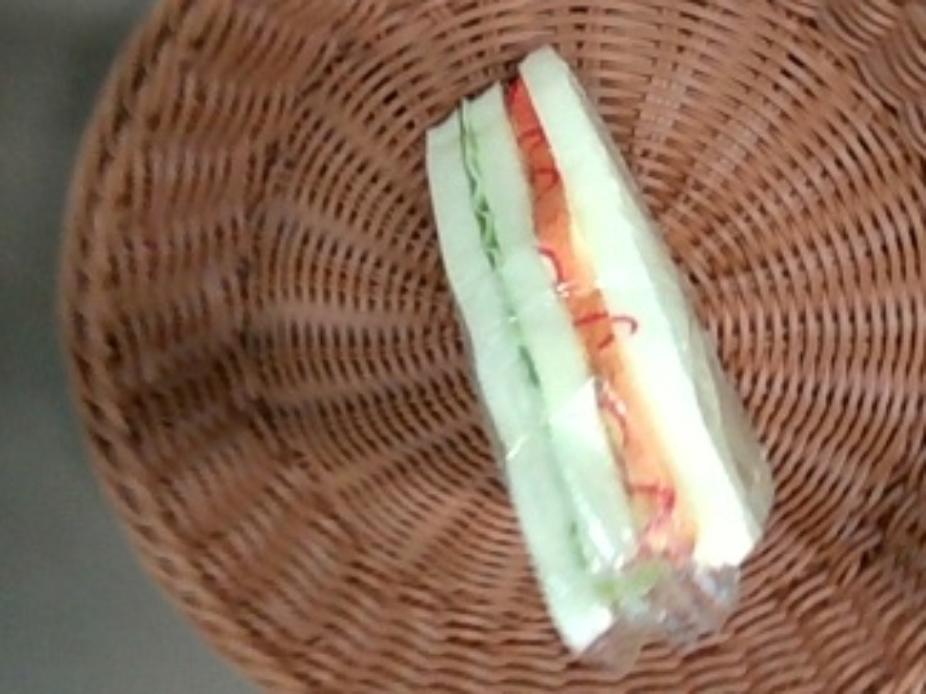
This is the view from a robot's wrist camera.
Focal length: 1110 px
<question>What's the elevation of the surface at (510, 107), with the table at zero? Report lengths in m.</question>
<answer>0.044 m</answer>
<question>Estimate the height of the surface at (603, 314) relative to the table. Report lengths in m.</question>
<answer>0.093 m</answer>
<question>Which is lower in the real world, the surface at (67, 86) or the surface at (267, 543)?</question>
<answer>the surface at (67, 86)</answer>
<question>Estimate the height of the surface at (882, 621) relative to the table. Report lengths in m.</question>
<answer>0.037 m</answer>
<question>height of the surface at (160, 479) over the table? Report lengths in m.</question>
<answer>0.047 m</answer>
